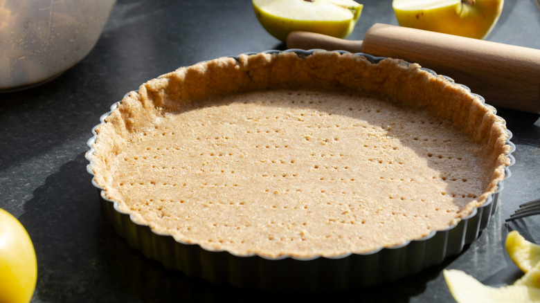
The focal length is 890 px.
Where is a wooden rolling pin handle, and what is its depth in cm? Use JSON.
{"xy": [321, 42], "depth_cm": 62.3}
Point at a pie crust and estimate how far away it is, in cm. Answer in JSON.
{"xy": [298, 154], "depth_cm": 54.1}
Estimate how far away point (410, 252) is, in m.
0.445
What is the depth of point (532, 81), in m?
0.562
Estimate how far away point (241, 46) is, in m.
0.701
